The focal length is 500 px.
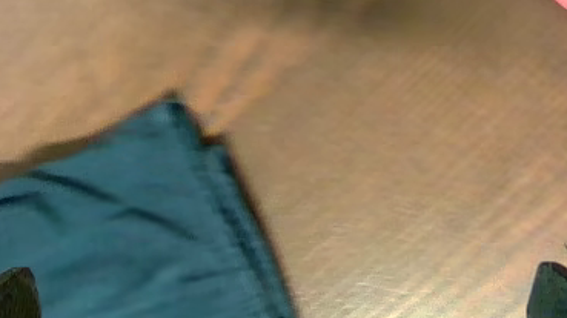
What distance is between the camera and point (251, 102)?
0.29 metres

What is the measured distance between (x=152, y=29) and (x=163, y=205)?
0.358 feet

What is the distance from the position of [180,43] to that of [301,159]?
4.10 inches

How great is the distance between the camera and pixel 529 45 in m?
0.24

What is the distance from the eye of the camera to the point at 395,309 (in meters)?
0.26

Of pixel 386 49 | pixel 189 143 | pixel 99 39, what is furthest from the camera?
pixel 99 39

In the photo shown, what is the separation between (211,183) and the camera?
0.29 meters

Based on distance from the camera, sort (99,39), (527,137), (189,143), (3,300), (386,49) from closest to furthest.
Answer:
1. (3,300)
2. (527,137)
3. (386,49)
4. (189,143)
5. (99,39)

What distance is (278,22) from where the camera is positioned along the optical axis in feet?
0.92

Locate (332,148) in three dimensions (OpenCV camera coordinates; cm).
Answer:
(2.7, -0.6, 27.2)

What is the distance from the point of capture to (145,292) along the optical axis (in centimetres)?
29.6

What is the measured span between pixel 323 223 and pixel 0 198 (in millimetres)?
201

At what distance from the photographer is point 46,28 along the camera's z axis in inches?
13.04

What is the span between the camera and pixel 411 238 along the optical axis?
0.26 meters

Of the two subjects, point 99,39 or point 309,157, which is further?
point 99,39

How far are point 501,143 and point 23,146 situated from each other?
11.72 inches

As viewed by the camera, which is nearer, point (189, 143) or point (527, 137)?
point (527, 137)

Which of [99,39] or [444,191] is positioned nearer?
[444,191]

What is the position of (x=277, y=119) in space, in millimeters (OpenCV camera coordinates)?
(-3, -23, 282)

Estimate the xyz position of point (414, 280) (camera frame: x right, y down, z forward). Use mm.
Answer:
(67, 62, 259)

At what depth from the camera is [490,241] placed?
0.25 m

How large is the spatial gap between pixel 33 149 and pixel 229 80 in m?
0.15

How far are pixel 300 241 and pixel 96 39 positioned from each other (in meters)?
0.18
